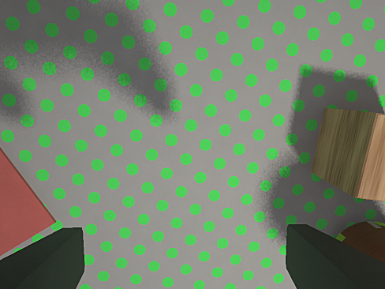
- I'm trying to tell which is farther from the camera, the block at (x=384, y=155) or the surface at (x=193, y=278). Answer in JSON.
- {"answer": "surface at (x=193, y=278)"}
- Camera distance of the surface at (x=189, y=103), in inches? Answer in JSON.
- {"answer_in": 7.0}
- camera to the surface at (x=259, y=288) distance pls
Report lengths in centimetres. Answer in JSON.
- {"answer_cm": 21.2}
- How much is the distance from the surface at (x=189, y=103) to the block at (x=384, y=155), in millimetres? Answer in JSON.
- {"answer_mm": 122}
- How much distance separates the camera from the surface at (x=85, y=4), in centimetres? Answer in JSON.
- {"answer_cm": 16.0}
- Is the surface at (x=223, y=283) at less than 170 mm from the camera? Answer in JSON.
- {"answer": false}
